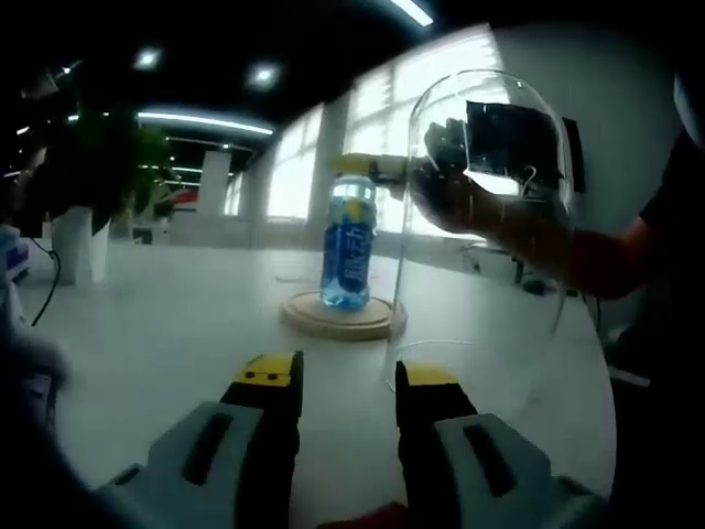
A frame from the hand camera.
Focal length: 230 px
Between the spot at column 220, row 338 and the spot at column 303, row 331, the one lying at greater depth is the spot at column 303, row 331.
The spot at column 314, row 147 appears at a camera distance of 2.954 m.
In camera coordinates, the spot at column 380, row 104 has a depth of 2.009 m.
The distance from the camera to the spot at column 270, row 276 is 0.564 m.
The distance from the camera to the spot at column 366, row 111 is 2.167 m.
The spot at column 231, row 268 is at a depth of 0.587 m.
